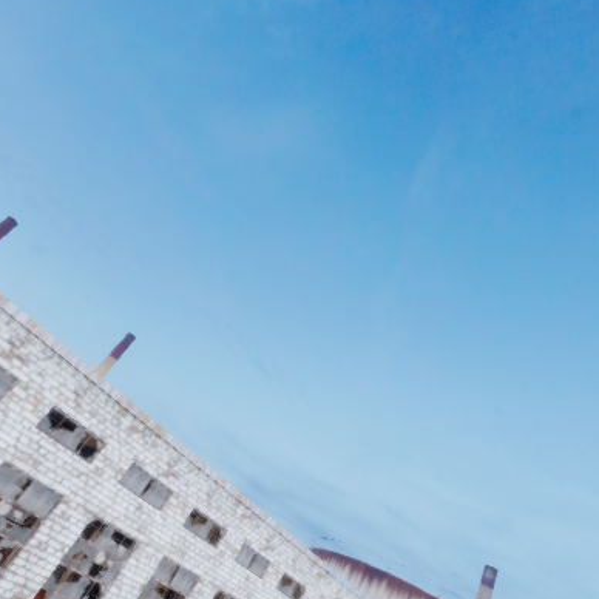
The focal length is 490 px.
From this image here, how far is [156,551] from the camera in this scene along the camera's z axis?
937 inches

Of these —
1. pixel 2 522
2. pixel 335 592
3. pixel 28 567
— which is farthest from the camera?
pixel 2 522

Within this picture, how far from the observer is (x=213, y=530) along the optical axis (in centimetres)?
3969

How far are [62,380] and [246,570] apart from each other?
15351 mm

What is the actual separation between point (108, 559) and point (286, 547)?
89.8ft

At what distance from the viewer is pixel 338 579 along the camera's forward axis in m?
33.5

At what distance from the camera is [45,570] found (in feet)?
66.6

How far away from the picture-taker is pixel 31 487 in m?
36.5

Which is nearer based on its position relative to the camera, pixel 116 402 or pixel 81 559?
pixel 116 402

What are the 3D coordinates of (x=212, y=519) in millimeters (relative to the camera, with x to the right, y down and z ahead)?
(-4418, 11875, 26190)

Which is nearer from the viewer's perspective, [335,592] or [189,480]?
[189,480]

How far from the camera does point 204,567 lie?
2573 centimetres

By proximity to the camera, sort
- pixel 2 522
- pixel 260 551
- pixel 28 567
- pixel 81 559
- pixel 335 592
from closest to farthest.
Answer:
1. pixel 28 567
2. pixel 260 551
3. pixel 335 592
4. pixel 81 559
5. pixel 2 522

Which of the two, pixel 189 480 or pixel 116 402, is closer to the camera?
pixel 116 402

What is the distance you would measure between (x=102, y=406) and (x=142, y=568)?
806cm

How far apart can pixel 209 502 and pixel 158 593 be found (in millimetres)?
18488

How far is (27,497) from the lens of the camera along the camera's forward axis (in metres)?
61.5

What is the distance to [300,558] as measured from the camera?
1223 inches

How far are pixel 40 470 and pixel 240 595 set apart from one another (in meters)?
14.0

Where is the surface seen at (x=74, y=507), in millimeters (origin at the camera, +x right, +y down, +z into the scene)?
(-9101, 8793, 21218)

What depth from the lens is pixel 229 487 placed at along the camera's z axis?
2676 centimetres

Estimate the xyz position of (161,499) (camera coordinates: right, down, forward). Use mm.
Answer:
(-10427, 15909, 39105)

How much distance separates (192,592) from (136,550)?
4489 millimetres
